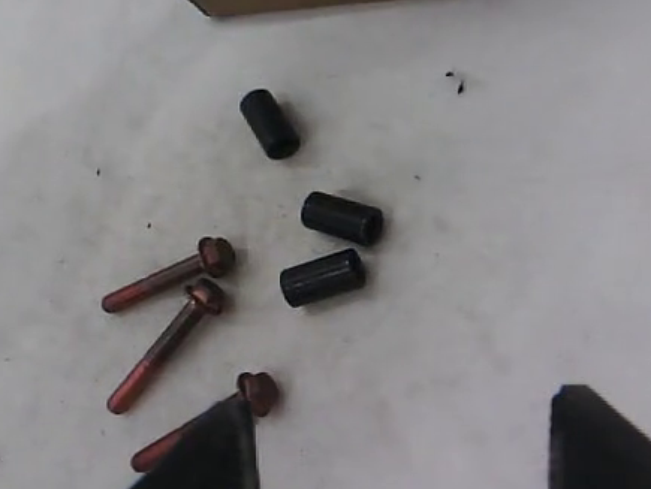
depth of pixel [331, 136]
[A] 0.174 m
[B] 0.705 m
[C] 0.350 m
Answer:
[C]
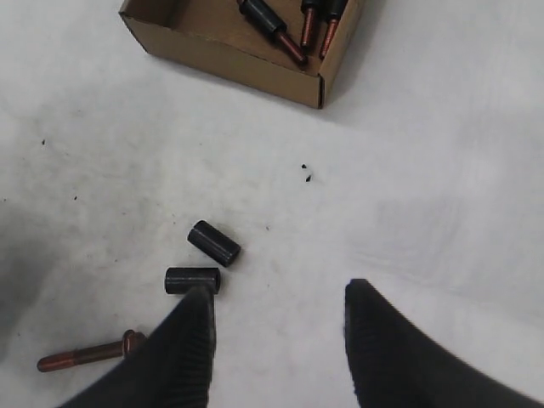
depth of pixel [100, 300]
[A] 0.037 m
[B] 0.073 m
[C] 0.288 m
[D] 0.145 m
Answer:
[C]
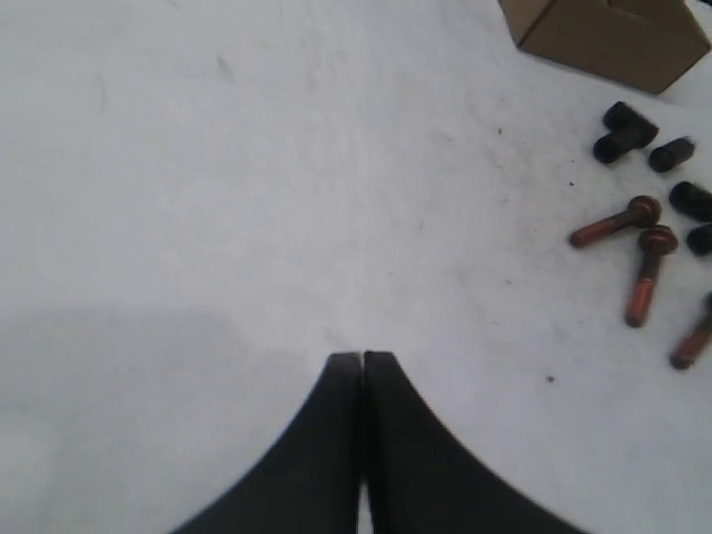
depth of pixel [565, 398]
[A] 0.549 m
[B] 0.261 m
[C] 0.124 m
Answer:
[B]
